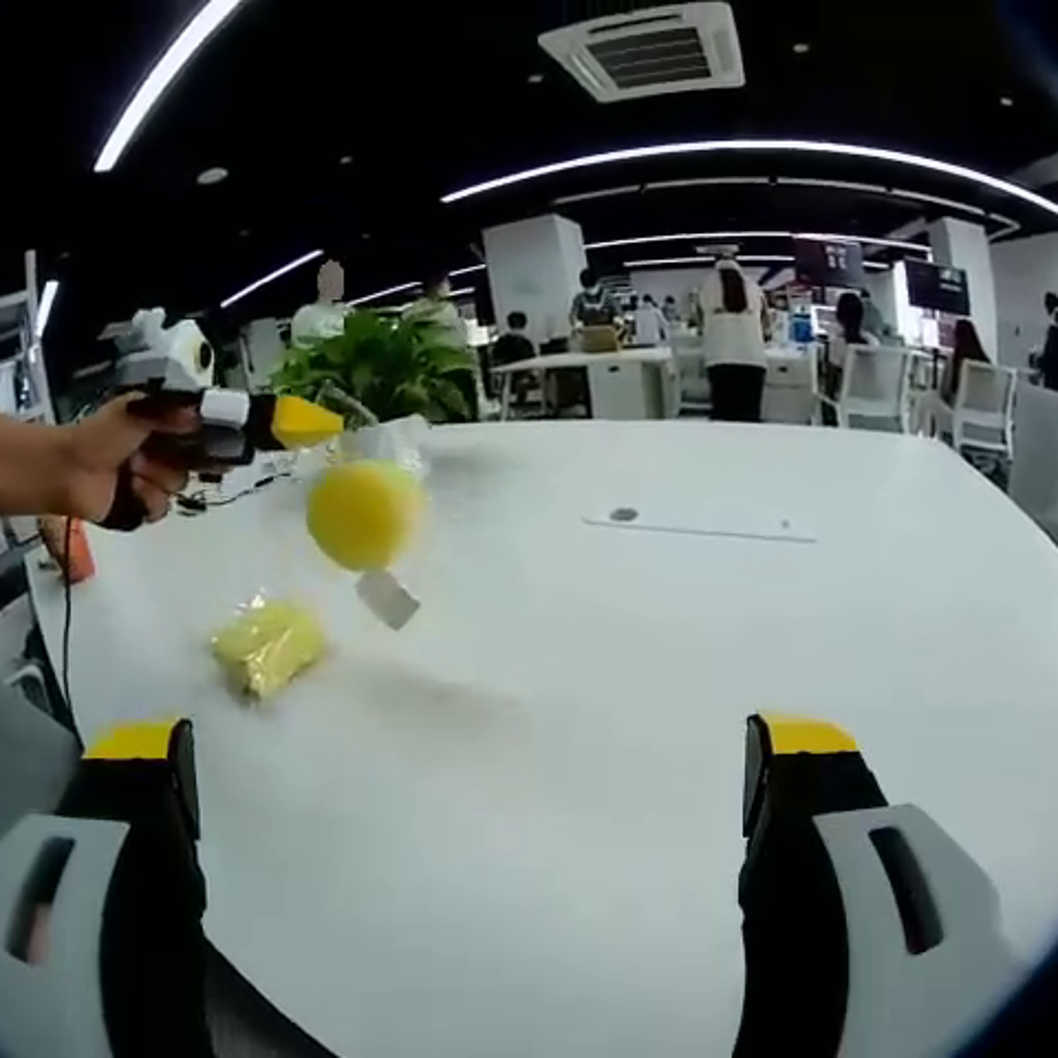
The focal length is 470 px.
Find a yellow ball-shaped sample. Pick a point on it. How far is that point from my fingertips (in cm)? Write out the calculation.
Where the fingertips would meet: pixel (509, 711), depth ≈ 12.8 cm
Yellow ball-shaped sample: pixel (362, 512), depth ≈ 28.0 cm
Ahead = object depth - fingertip depth = 28.0 - 12.8 = 15.2 cm
Right of the fingertips ≈ -7.7 cm
Down from the fingertips ≈ -6.1 cm
Total distance = sqrt(ahead^2 + right^2 + down^2) = sqrt(15.2^2 + (-7.7)^2 + (-6.1)^2) = 18.1 cm
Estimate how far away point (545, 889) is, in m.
0.17
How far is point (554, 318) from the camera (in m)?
5.18
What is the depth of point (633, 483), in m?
0.70
